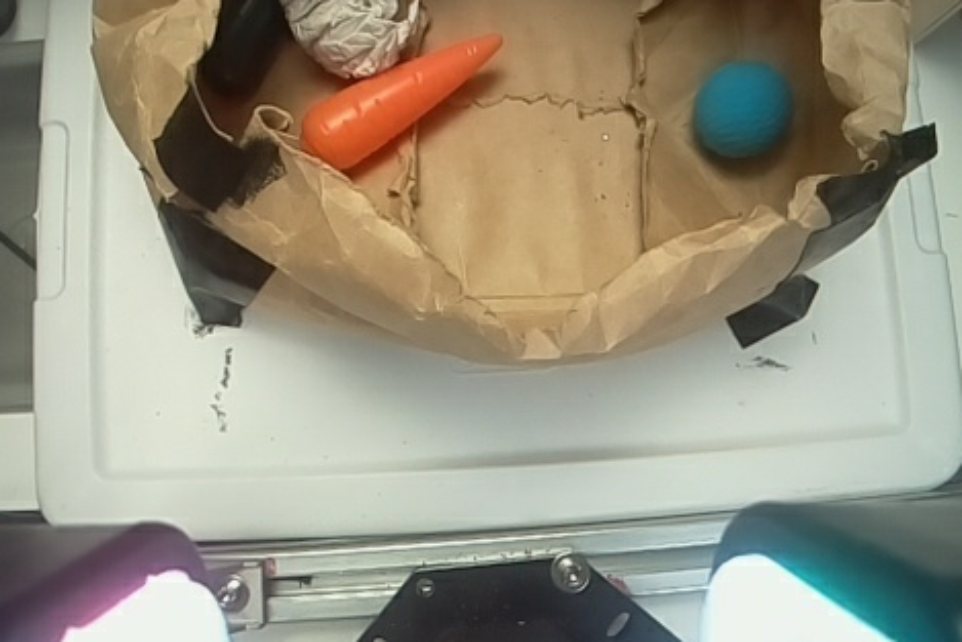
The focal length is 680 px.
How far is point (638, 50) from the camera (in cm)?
30.5
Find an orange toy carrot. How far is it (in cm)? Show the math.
Position in the image: (405, 99)
Opposite edges: (390, 67), (415, 124)
Span in the image = √((415 − 390)² + (124 − 67)²) = 62 px
Actual span ≈ 2.6 cm
Depth = focal length × actual span / span in the image = 680 × 2.6 / 62 = 28.5 cm
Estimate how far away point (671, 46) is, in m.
0.303
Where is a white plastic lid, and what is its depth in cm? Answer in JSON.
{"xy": [489, 425], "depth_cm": 29.4}
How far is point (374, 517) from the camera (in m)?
0.290
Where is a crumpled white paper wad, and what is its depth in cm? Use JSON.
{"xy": [353, 7], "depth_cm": 28.0}
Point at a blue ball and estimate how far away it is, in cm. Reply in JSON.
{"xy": [745, 107], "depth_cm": 27.2}
